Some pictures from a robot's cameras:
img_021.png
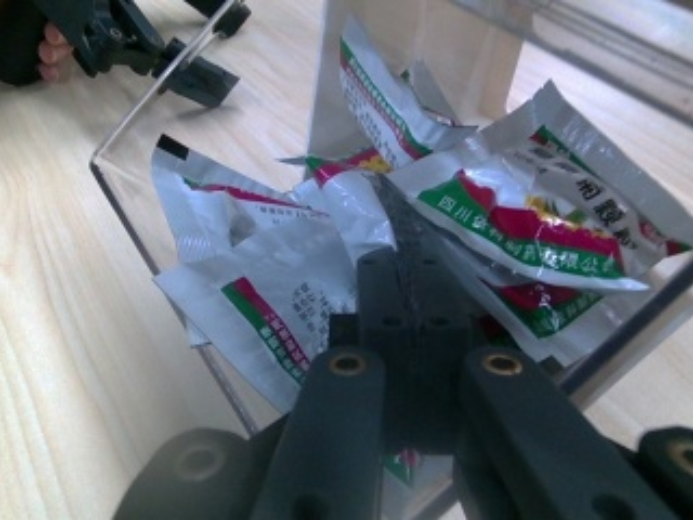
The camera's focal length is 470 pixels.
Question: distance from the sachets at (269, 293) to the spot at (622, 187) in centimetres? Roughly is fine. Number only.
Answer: 11

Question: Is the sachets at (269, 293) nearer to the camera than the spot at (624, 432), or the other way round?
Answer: sachets at (269, 293)

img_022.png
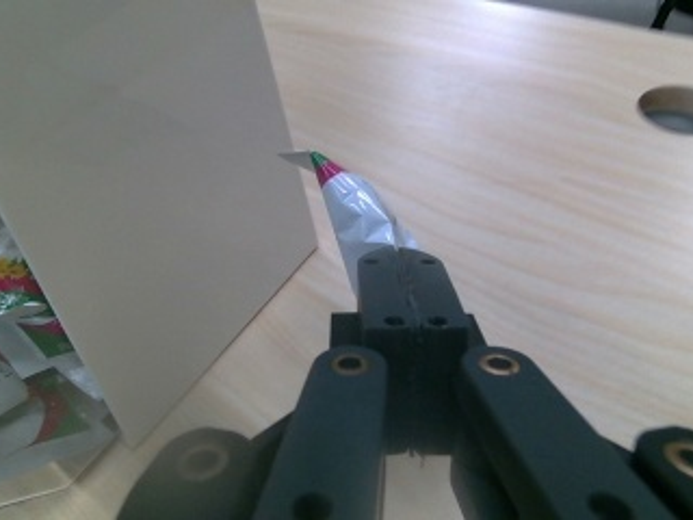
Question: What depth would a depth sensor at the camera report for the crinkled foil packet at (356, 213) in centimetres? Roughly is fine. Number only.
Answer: 14

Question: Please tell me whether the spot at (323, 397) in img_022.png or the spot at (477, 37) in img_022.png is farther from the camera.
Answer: spot at (477, 37) in img_022.png

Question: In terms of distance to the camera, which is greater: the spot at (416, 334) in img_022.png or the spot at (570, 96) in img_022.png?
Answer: spot at (570, 96) in img_022.png

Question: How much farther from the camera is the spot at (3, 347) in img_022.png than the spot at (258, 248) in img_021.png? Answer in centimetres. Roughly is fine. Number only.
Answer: 4

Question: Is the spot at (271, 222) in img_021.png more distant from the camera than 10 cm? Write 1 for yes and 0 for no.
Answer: 1

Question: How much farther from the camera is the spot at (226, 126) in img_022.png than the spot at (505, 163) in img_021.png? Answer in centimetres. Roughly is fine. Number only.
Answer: 3

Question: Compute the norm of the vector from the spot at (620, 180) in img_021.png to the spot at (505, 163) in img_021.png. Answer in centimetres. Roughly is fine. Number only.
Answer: 4

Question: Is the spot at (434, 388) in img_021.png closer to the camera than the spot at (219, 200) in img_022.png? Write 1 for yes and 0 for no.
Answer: 1

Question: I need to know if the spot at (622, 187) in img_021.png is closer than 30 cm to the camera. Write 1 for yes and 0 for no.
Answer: 1

